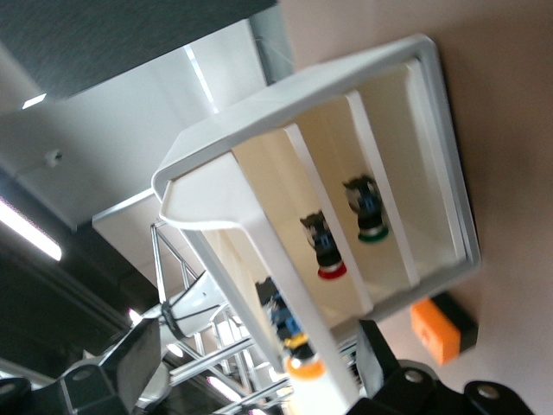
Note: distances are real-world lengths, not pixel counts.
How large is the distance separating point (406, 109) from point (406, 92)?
0.019 metres

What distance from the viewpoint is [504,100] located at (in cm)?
27.4

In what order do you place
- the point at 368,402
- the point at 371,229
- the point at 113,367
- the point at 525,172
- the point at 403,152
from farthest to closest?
the point at 371,229 > the point at 403,152 > the point at 525,172 > the point at 113,367 > the point at 368,402

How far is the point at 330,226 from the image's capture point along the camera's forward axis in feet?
1.167

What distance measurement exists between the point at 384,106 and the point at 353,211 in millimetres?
127

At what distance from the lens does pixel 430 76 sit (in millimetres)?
319

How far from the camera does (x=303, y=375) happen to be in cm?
25.2

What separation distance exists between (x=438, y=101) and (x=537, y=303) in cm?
23.7

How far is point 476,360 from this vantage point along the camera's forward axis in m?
0.553

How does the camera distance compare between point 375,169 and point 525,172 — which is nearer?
point 525,172

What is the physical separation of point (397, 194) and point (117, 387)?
1.148 feet

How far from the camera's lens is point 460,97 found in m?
0.319

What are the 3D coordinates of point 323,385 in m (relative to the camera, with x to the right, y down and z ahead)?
(0.033, 0.130, 0.249)

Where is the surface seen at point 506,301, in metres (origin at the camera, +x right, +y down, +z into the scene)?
(0.274, 0.108, 0.399)

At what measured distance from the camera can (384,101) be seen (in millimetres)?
349

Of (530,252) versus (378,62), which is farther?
(530,252)

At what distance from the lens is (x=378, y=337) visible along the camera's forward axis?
130mm
